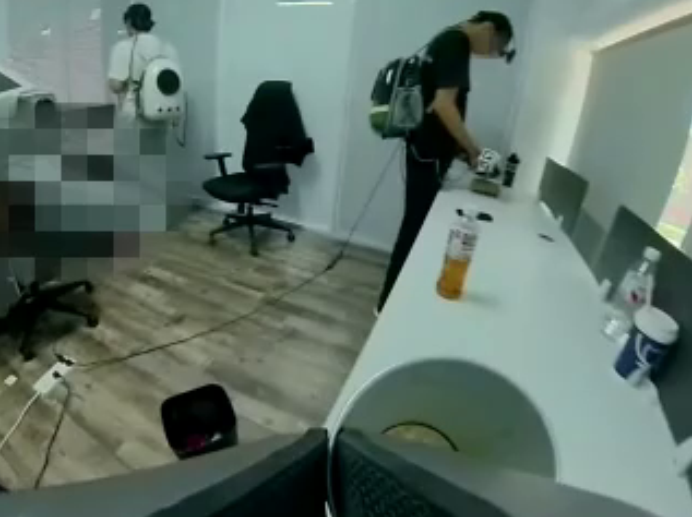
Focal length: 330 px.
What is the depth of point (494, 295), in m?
0.768
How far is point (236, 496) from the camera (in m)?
0.066
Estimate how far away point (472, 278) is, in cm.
84.0
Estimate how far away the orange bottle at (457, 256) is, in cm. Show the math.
Real span ~ 20.0 cm
Edge pixels: (445, 298), (471, 212)
Span in pixels = sqrt((471 - 445)**2 + (298 - 212)**2) = 90 px
Depth = focal length * real span / span in pixels = 330 * 20.0 / 90 = 73.3 cm
